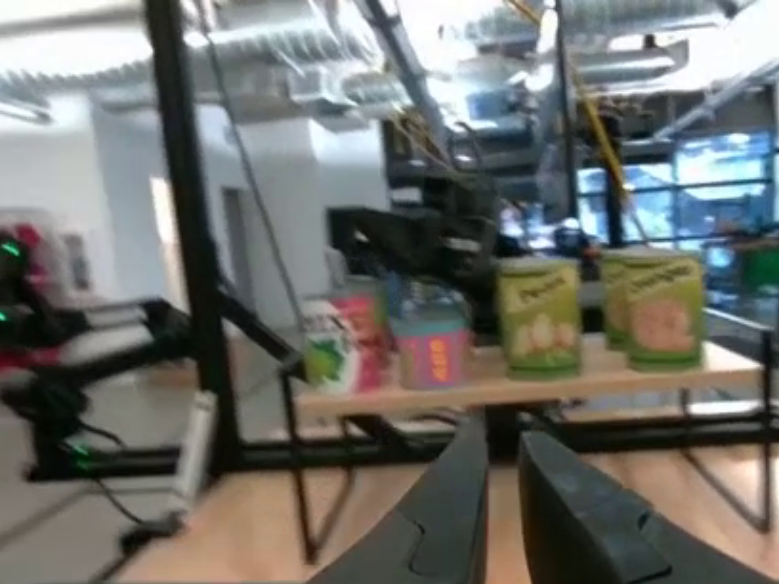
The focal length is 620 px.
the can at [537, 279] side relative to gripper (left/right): Right
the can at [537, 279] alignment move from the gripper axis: Right 0.061 m; down 0.072 m
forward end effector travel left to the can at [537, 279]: 0.407 m
